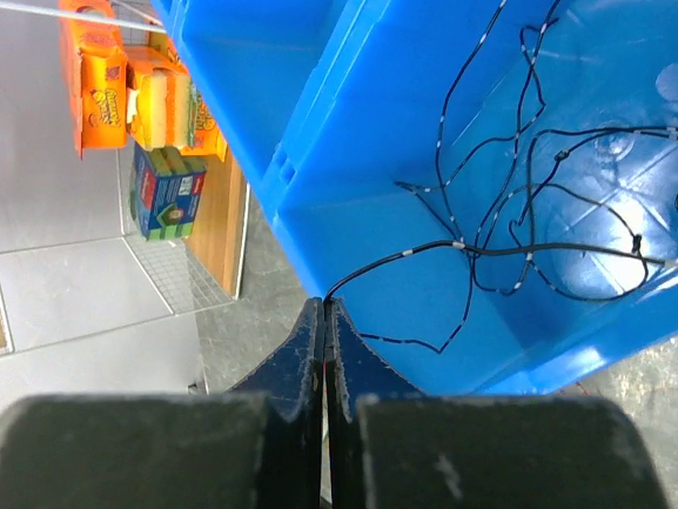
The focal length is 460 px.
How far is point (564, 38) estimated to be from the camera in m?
0.224

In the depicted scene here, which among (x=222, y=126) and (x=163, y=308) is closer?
(x=222, y=126)

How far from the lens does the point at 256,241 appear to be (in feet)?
1.648

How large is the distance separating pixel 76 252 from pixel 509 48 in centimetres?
62.8

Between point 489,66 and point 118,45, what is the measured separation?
0.319m

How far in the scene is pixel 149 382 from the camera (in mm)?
739

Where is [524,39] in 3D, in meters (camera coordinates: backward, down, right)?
(-0.232, -0.109, 0.094)

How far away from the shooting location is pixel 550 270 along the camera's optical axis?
0.820 feet

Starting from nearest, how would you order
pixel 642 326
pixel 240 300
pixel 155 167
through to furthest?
1. pixel 642 326
2. pixel 155 167
3. pixel 240 300

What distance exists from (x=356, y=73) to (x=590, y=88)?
11.5cm

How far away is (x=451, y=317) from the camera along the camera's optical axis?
0.842 feet

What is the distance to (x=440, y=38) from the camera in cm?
20.2

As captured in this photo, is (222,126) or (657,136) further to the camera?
(222,126)

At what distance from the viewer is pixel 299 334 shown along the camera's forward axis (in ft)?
0.366

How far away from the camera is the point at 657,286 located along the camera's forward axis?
8.42 inches

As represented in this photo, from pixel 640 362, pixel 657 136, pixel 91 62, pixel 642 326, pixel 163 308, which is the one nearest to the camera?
pixel 642 326

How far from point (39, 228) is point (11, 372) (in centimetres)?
20.0

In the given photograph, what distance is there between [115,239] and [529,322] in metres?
0.603

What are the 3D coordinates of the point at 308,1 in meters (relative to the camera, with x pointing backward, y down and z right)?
(-0.323, -0.179, -0.022)

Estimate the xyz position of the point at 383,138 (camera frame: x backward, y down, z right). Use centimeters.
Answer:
(-23.8, -6.0, 2.3)

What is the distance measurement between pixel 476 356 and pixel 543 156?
0.366 ft

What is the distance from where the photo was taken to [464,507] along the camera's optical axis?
0.029 m

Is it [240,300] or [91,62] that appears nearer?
[91,62]
